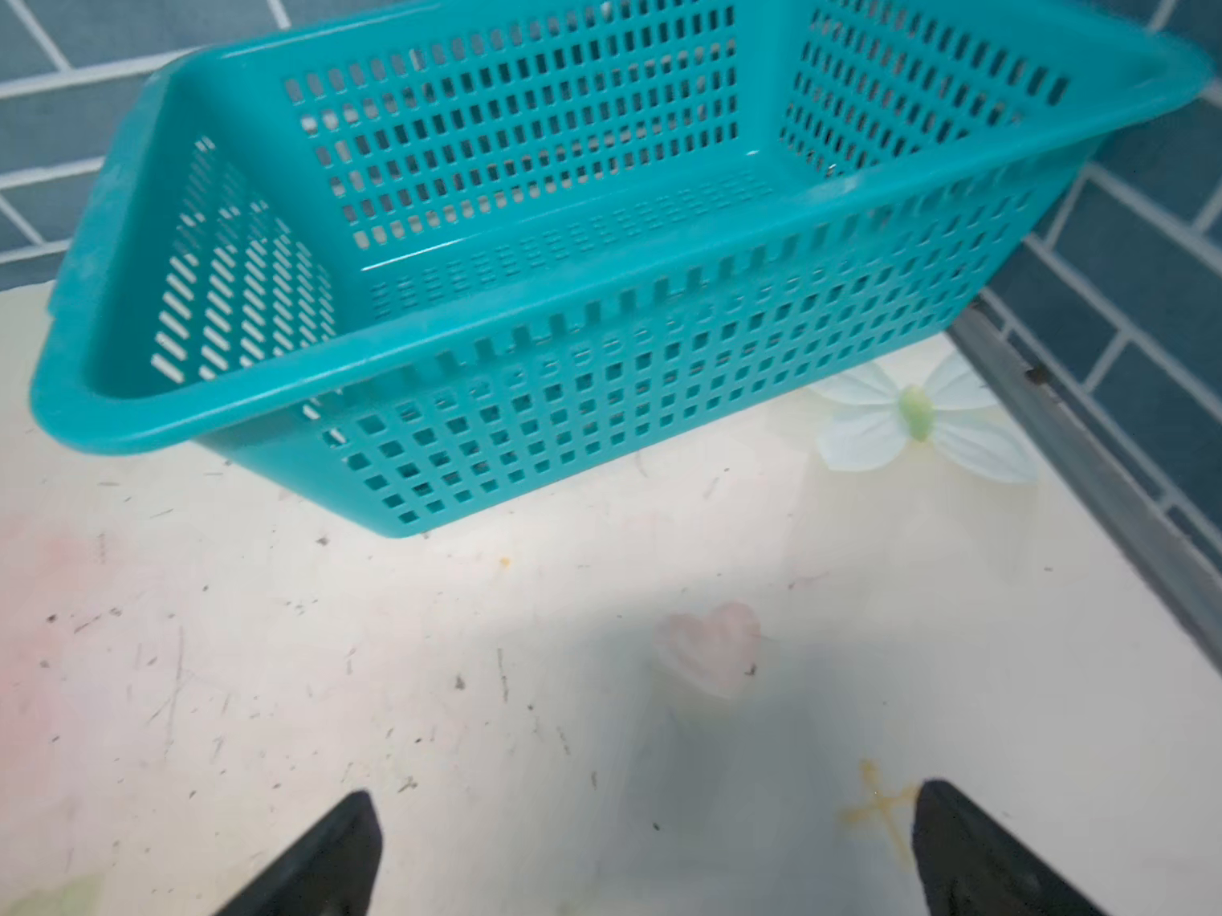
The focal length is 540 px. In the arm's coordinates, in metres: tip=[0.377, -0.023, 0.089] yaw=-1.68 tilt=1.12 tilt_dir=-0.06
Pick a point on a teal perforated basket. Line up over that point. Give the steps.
Teal perforated basket: at (607, 275)
Going straight down, the gripper lands at: (658, 859)
Gap right in the image ≈ -0.004 m
Gap up in the image ≈ 0.102 m
Image right, in the arm's axes = (cos(yaw), sin(yaw)) = (cos(-1.68), sin(-1.68)) = (-0.109, -0.994)
Image up, in the arm's axes = (-sin(yaw), cos(yaw)) = (0.994, -0.109)
Move = gap right × image right + gap up × image up = -0.004 × (-0.109, -0.994) + 0.102 × (0.994, -0.109) = (0.102, -0.007) m
New position = tip + move = (0.377, -0.023) + (0.102, -0.007) = (0.479, -0.030) m
Length of the move = √(0.102² + (-0.007)²) = 0.102 m
Lined up before moving (within 0.02 m)? 0.102 ≥ 0.02, so no
